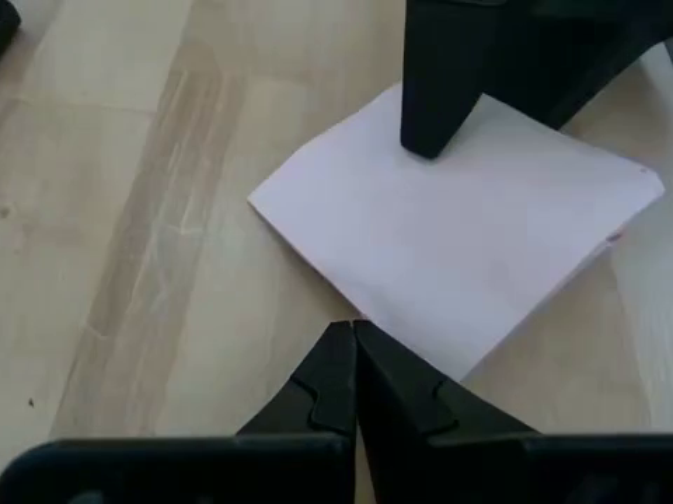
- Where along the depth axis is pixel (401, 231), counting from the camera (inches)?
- The camera is 4.9 inches from pixel (401, 231).
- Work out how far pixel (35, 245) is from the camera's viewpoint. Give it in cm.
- Roughly 11.2 centimeters.
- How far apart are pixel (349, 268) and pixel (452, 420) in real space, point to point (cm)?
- I'd say 5.8 centimeters.
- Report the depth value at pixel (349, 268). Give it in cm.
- Looks like 11.6 centimeters.
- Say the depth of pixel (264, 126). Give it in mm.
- 138 millimeters or so.
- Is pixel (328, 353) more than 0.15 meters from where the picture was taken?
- No
